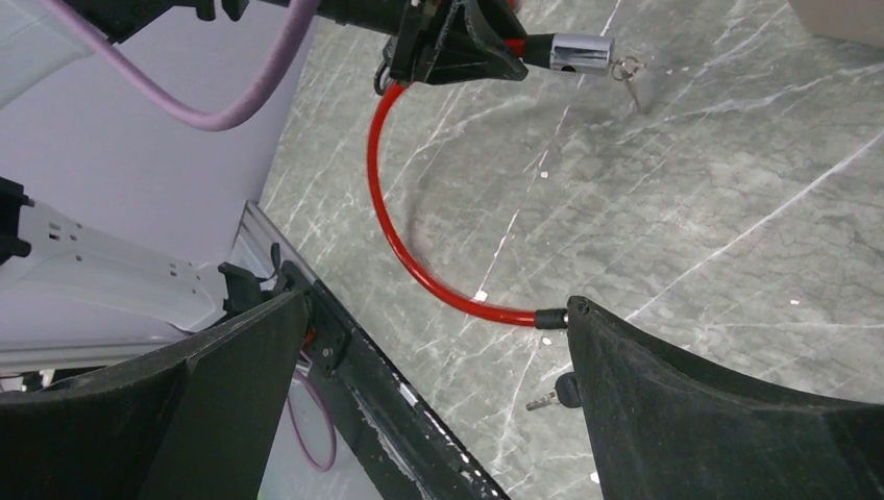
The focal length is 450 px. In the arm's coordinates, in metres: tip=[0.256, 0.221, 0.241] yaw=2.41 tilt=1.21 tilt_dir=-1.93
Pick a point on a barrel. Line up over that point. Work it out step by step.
Barrel: at (579, 49)
Spot straight below the gripper: (671, 319)
Error right in the image ≈ -0.017 m
Error up in the image ≈ 0.177 m
Image right, in the arm's axes = (cos(yaw), sin(yaw)) = (cos(2.41), sin(2.41)) = (-0.744, 0.668)
Image up, in the arm's axes = (-sin(yaw), cos(yaw)) = (-0.668, -0.744)
Move = error right · image right + error up · image up = -0.017 · (-0.744, 0.668) + 0.177 · (-0.668, -0.744) = (-0.106, -0.143) m
Target = tip + move = (0.256, 0.221) + (-0.106, -0.143) = (0.150, 0.078) m
Length of the move = √((-0.106)² + (-0.143)²) = 0.178 m
Lined up already (within 0.02 m)? 0.178 ≥ 0.02, so no
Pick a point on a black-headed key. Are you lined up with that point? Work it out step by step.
Black-headed key: at (563, 390)
Spot straight below the gripper: (671, 319)
Error right in the image ≈ -0.086 m
Error up in the image ≈ -0.053 m
Image right, in the arm's axes = (cos(yaw), sin(yaw)) = (cos(2.41), sin(2.41)) = (-0.744, 0.668)
Image up, in the arm's axes = (-sin(yaw), cos(yaw)) = (-0.668, -0.744)
Move = error right · image right + error up · image up = -0.086 · (-0.744, 0.668) + (-0.053) · (-0.668, -0.744) = (0.099, -0.018) m
Target = tip + move = (0.256, 0.221) + (0.099, -0.018) = (0.355, 0.203) m
Length of the move = √(0.099² + (-0.018)²) = 0.101 m
Lined up (within 0.02 m)? 0.101 ≥ 0.02, so no
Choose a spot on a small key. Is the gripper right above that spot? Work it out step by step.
Small key: at (629, 75)
Spot straight below the gripper: (671, 319)
Error right in the image ≈ -0.012 m
Error up in the image ≈ 0.187 m
Image right, in the arm's axes = (cos(yaw), sin(yaw)) = (cos(2.41), sin(2.41)) = (-0.744, 0.668)
Image up, in the arm's axes = (-sin(yaw), cos(yaw)) = (-0.668, -0.744)
Move = error right · image right + error up · image up = -0.012 · (-0.744, 0.668) + 0.187 · (-0.668, -0.744) = (-0.116, -0.147) m
Target = tip + move = (0.256, 0.221) + (-0.116, -0.147) = (0.140, 0.074) m
Length of the move = √((-0.116)² + (-0.147)²) = 0.187 m
Lined up (within 0.02 m)? 0.187 ≥ 0.02, so no
